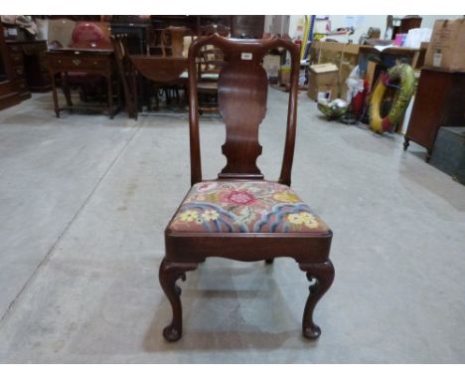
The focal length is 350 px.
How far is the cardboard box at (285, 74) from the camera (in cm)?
669.9
